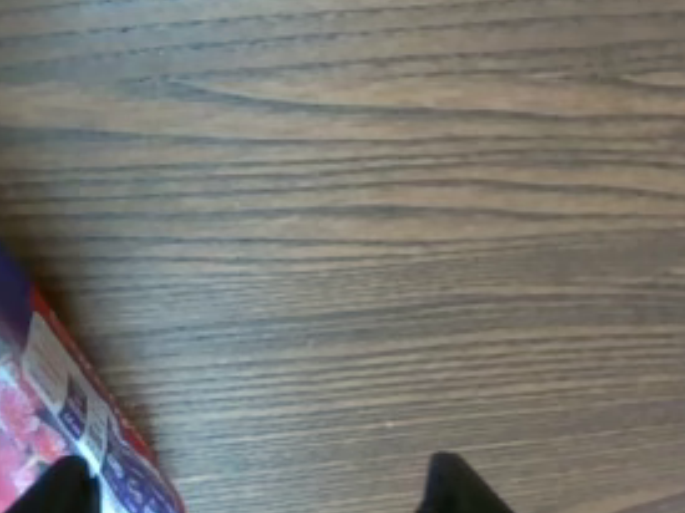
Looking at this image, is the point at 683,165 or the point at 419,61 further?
the point at 683,165

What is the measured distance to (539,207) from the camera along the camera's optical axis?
0.27 meters

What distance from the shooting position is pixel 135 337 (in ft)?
0.77

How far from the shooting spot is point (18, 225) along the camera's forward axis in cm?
21.1

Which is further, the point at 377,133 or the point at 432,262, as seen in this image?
the point at 432,262

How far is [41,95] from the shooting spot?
0.20 meters

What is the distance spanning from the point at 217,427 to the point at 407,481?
0.07 m

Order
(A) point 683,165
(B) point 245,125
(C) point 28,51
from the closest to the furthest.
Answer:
(C) point 28,51
(B) point 245,125
(A) point 683,165

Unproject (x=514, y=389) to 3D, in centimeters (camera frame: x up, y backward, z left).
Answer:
(-4.6, -29.5, -5.9)

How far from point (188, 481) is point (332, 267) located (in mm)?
84

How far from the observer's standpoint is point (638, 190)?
282 millimetres

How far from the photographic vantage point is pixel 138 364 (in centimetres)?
23.9

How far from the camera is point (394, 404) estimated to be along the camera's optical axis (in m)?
0.28

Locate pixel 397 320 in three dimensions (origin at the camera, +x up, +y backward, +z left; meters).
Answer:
(-0.020, -0.267, -0.017)

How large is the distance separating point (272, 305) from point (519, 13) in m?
0.11

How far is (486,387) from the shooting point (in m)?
0.29

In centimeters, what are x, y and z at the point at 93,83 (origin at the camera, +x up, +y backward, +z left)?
(4.5, -20.4, 6.5)

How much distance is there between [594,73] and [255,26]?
0.362 ft

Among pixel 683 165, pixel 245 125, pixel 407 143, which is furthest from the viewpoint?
pixel 683 165

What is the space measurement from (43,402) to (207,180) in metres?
0.08

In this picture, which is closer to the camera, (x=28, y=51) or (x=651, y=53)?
(x=28, y=51)

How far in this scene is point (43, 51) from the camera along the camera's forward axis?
197mm
